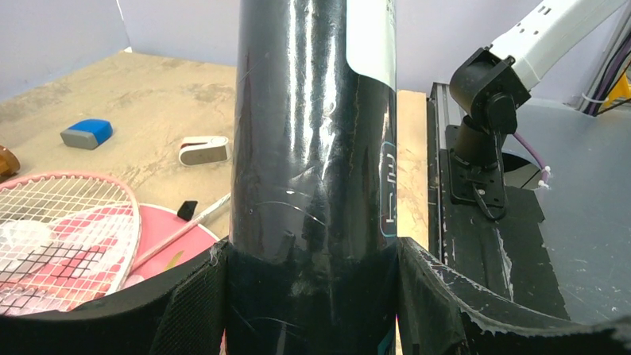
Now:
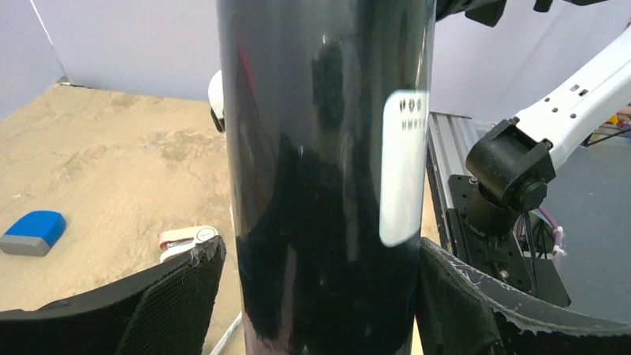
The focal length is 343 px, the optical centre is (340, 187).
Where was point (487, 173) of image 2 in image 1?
[460, 93]
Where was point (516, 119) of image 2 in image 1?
[491, 45]
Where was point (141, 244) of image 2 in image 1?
[167, 149]
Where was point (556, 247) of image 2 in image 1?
[541, 182]
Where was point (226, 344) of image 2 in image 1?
[221, 214]
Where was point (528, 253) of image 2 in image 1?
[511, 184]
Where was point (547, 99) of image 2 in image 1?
[518, 24]
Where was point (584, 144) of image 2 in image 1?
[593, 114]
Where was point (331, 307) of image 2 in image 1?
moved
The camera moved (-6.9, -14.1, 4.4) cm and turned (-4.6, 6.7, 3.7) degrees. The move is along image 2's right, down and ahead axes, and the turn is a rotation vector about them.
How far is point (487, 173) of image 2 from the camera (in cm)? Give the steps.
In image 1: (460, 93)
Lens distortion: small
Without the rotation = (460, 93) rotated by (4.6, -6.7, -3.7) degrees = (412, 60)
Disparity in y = 60 - 173 = -113 px
Pixels from centre = 60 - 187 = -127 px
Depth = (focal length · move down - pixels from centre · move ahead) / disparity = (343 · (-14.1) - (-127) · 4.4) / (-113) = (-4836.3 - (-558.8)) / (-113) = -4277.5 / (-113) = 37.9 cm
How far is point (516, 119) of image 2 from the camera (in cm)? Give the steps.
In image 1: (491, 45)
Lens distortion: small
Without the rotation = (491, 45) rotated by (4.6, -6.7, -3.7) degrees = (440, 10)
Disparity in y = 10 - 119 = -109 px
Pixels from centre = 10 - 187 = -177 px
Depth = (focal length · move down - pixels from centre · move ahead) / disparity = (343 · (-14.1) - (-177) · 4.4) / (-109) = (-4836.3 - (-778.8)) / (-109) = -4057.5 / (-109) = 37.2 cm
